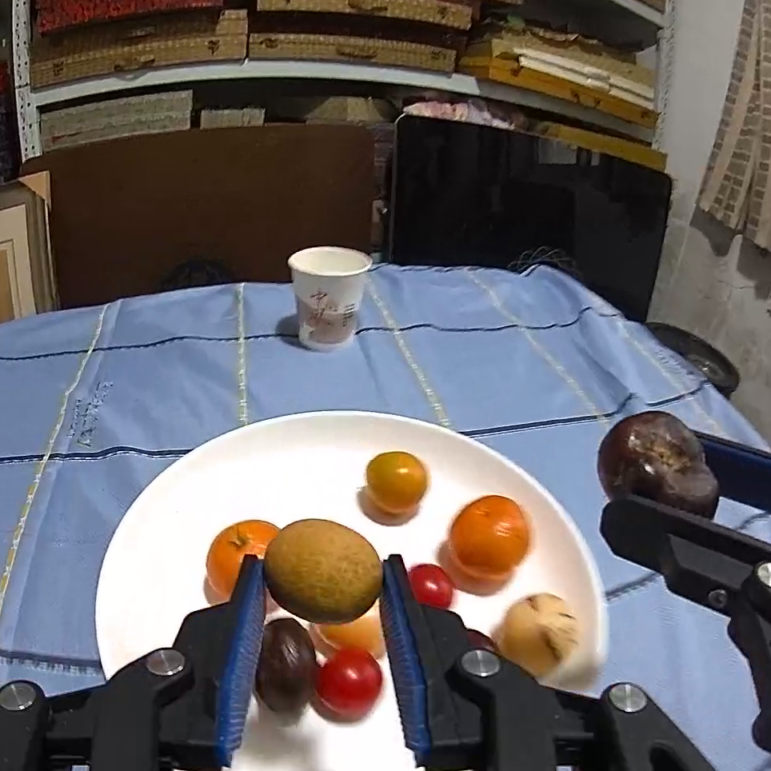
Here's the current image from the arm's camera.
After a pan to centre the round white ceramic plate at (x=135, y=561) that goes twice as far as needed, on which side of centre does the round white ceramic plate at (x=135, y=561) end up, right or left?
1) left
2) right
2)
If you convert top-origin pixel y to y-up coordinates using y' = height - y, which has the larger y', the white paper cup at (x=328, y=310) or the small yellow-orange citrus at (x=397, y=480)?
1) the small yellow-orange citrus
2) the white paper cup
2)
